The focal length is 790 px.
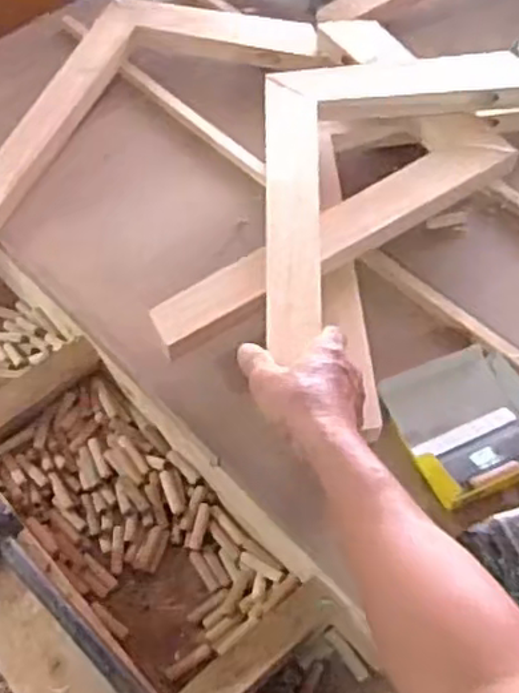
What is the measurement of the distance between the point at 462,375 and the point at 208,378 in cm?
26.1

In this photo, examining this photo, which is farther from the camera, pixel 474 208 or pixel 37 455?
pixel 474 208

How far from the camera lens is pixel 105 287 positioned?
2.783 ft

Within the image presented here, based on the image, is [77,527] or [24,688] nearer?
[24,688]

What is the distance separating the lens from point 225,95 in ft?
3.291

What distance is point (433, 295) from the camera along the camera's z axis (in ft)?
2.890

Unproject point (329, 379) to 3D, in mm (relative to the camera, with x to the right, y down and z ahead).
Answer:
(53, 29, 647)

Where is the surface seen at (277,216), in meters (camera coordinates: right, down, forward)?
(0.014, -0.127, 0.812)

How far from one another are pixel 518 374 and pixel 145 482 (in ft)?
1.293

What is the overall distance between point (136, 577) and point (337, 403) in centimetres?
31.2

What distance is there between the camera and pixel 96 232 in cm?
89.3

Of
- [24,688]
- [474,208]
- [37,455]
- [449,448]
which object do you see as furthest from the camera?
[474,208]

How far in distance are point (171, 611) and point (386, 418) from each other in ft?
0.940

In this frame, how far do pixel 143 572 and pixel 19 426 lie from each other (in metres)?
0.214

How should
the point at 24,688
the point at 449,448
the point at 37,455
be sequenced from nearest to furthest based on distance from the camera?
1. the point at 24,688
2. the point at 449,448
3. the point at 37,455

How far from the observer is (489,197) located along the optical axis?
0.972m

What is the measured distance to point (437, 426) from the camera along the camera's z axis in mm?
795

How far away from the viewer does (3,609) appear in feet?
2.300

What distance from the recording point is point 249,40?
3.481ft

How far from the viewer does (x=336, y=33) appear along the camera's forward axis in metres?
1.046

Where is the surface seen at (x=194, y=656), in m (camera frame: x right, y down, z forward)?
(-0.063, 0.298, 0.727)

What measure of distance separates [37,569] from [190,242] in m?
0.401
